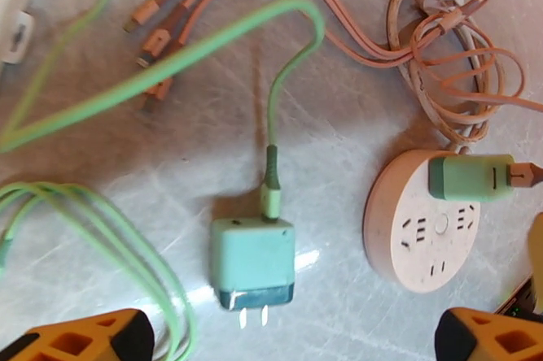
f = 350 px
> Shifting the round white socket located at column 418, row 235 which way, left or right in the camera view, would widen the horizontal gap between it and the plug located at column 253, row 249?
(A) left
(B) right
(B)
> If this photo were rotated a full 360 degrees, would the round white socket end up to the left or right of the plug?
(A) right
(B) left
(A)
